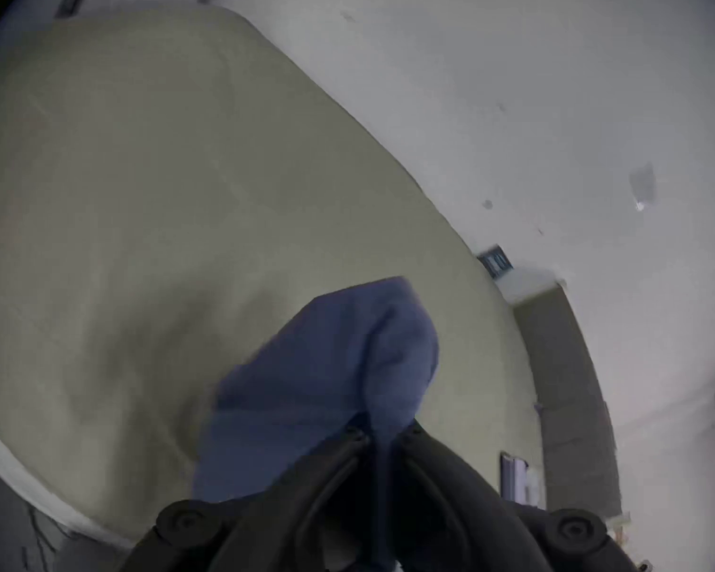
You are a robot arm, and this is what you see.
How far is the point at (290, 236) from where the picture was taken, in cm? 38.2 cm
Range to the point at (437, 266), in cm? 74.6 cm
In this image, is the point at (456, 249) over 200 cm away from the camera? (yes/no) no
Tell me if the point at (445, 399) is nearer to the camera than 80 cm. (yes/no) yes
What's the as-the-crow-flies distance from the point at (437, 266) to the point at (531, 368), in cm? 69.3 cm
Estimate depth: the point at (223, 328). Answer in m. 0.254 m
